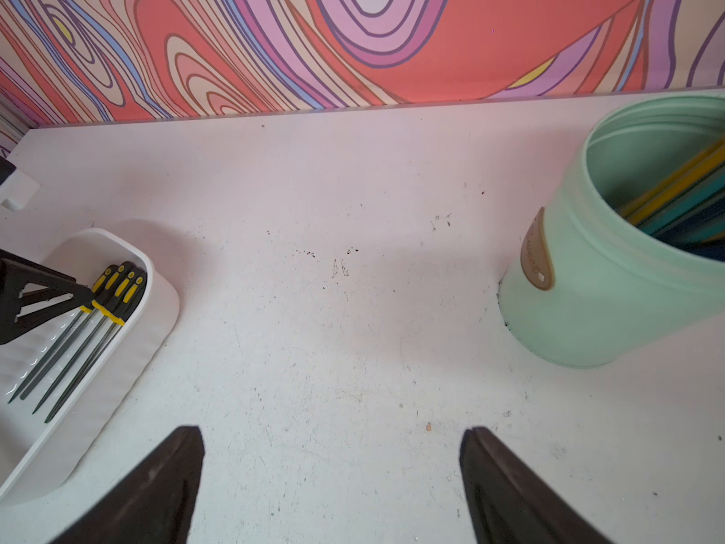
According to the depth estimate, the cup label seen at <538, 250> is 21.5 cm from the camera.
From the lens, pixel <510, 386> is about 27.6 cm away.
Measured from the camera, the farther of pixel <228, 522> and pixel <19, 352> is pixel <19, 352>.
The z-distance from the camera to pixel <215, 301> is 33.9 cm.
